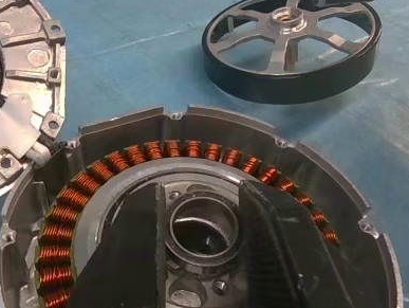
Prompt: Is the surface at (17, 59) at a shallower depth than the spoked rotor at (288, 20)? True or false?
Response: true

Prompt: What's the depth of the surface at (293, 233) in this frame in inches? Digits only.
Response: 3.0

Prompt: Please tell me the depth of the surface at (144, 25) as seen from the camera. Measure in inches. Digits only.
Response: 9.3

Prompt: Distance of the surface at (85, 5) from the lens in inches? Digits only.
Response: 9.6

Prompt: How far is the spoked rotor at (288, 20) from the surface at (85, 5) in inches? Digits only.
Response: 4.8

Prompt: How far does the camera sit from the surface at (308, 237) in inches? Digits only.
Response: 3.0

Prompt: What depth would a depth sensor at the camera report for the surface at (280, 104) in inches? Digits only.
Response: 7.2

